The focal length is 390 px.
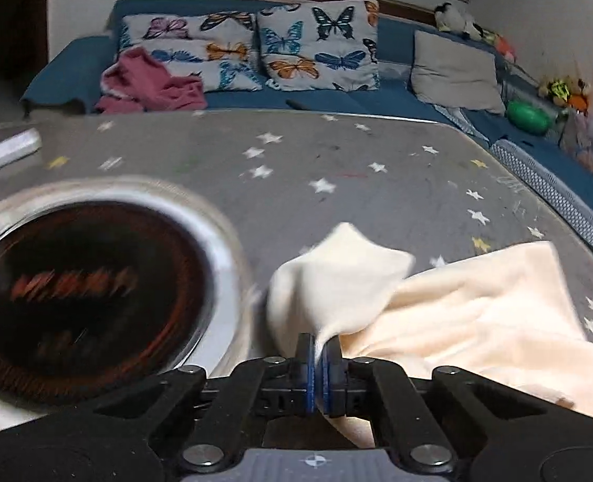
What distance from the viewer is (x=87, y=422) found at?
6.5cm

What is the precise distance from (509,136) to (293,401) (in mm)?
1940

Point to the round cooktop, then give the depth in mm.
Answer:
(79,294), 277 mm

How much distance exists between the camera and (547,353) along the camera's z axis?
0.209m

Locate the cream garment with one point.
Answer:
(489, 320)

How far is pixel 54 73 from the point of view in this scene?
1.001m

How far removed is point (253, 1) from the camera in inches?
63.11

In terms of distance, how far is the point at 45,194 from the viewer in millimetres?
360

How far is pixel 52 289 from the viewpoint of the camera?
27.4 cm

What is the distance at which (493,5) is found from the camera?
7.335ft

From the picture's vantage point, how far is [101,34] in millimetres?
1553

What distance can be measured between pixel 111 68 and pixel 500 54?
7.323 feet

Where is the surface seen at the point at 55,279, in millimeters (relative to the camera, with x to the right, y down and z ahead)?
(-202, 31, 282)

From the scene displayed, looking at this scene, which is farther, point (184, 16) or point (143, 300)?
point (184, 16)

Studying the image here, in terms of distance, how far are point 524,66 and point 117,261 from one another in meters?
2.736

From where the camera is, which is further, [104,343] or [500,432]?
[104,343]

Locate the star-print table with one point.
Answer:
(368,173)

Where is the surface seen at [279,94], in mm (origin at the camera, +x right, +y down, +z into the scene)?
(-78, -617, 1576)

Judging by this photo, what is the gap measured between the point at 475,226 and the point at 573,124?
5.953 ft

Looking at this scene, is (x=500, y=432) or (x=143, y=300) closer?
(x=500, y=432)
